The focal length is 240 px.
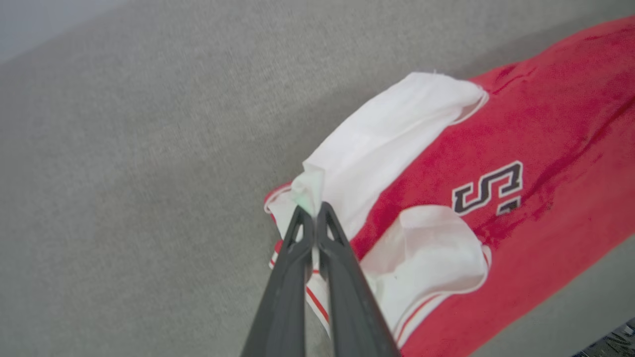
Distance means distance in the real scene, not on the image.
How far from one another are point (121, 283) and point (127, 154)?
4.53 inches

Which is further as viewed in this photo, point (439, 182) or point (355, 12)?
point (355, 12)

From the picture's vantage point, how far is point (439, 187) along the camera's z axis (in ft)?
0.689

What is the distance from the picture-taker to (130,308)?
0.201m

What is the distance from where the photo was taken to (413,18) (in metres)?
0.259

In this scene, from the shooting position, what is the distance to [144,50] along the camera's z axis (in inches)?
9.66

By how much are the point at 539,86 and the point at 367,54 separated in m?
0.176

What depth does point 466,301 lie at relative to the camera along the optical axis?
0.203m

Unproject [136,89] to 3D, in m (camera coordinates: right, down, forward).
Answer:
(-0.179, -0.081, 0.237)

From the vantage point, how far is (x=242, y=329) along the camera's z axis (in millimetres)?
201

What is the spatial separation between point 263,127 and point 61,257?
0.220 m

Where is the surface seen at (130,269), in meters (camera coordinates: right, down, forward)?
(-0.162, 0.086, 0.206)

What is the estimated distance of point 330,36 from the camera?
250 mm

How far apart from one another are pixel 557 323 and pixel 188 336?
13.89 inches

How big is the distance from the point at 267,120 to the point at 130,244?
163mm

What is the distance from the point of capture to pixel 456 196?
0.211 m

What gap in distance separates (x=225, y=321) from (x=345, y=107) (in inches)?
8.49

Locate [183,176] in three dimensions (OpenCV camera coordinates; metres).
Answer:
(-0.120, 0.006, 0.218)

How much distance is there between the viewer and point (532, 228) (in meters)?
0.213
